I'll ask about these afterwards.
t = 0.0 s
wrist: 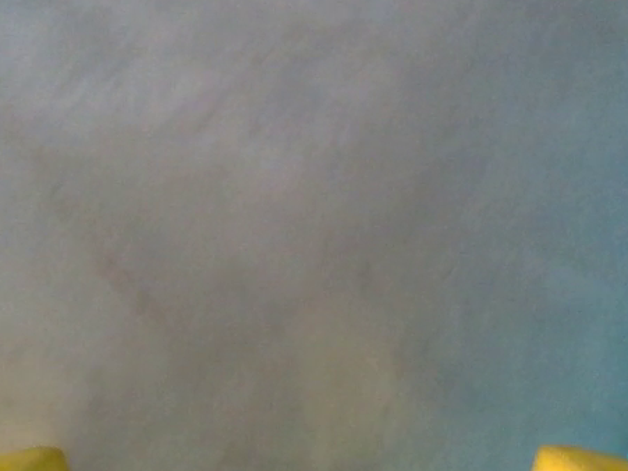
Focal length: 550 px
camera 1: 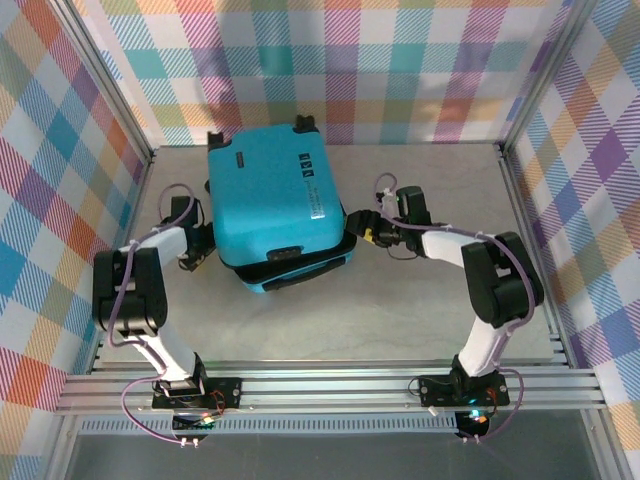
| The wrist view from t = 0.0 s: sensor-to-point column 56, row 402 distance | 89 mm |
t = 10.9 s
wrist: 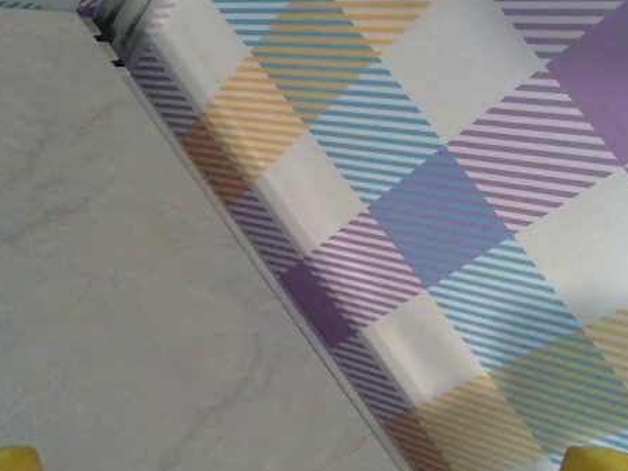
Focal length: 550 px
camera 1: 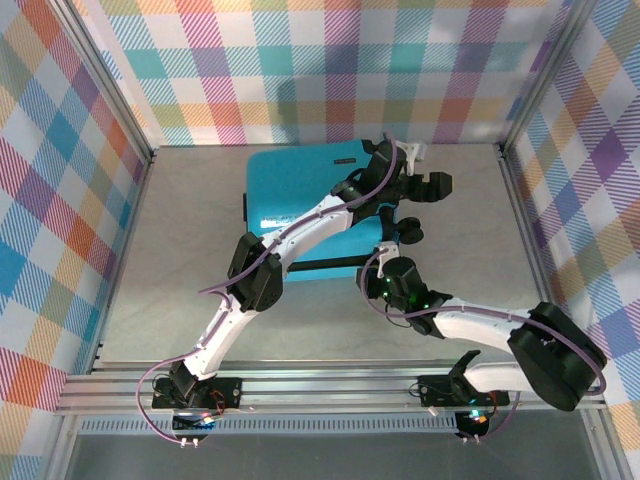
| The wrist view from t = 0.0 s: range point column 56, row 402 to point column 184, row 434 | 23 mm |
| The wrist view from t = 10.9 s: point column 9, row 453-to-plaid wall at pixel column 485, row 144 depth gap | 341 mm |
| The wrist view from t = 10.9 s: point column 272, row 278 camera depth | 481 mm |
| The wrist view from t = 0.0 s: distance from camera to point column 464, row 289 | 112 mm |
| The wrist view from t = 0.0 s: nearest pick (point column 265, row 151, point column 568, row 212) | Point column 265, row 151 |
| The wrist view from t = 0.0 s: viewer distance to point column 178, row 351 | 95 mm |
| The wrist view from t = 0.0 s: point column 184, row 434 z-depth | 96 mm |
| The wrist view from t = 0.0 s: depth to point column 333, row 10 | 99 mm |
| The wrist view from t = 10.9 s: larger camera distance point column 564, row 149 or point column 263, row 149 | Point column 263, row 149 |
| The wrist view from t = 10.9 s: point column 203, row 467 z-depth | 325 mm |
